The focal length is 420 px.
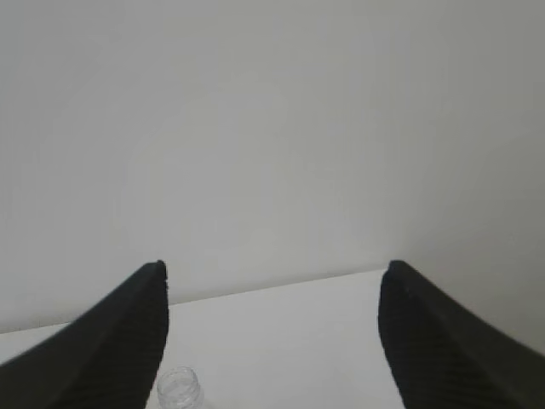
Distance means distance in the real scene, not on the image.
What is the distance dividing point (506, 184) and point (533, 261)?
6.37 inches

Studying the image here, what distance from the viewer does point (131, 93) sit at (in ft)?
1.619

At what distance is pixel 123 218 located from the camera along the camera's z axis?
570mm

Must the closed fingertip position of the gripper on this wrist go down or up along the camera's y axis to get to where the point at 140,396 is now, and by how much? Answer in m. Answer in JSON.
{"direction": "down", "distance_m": 0.024}

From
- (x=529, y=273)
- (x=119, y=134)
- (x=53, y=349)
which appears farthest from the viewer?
(x=529, y=273)

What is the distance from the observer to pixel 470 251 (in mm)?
658

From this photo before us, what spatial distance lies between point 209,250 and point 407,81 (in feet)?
1.175

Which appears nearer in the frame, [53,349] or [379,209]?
[53,349]

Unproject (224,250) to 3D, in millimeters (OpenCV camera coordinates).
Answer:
(-74, 92, 619)

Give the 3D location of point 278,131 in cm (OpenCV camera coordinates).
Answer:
(0.6, -7.4, 54.3)

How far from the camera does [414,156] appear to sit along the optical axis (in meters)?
0.579

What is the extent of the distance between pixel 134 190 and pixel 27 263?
19.0 cm

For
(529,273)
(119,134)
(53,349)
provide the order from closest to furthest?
1. (53,349)
2. (119,134)
3. (529,273)

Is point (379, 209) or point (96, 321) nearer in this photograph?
point (96, 321)

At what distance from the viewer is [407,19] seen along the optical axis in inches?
19.67

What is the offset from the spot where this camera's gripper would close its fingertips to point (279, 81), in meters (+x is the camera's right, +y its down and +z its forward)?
(0.008, -0.157, 0.392)

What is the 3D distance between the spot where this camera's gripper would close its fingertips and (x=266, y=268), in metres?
0.533

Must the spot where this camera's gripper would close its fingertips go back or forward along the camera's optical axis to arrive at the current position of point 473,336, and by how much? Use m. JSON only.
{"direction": "back", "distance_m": 0.042}

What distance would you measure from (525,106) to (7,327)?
2.627 feet

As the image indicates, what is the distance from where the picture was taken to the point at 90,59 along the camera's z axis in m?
0.469

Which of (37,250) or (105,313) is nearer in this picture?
(105,313)

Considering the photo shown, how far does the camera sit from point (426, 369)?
89 mm

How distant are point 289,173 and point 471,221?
0.952 feet

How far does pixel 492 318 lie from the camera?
0.722m

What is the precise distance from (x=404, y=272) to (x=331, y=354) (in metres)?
0.441

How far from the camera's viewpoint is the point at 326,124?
1.795 feet

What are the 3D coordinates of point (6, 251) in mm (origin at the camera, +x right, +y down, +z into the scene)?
(-362, 85, 569)
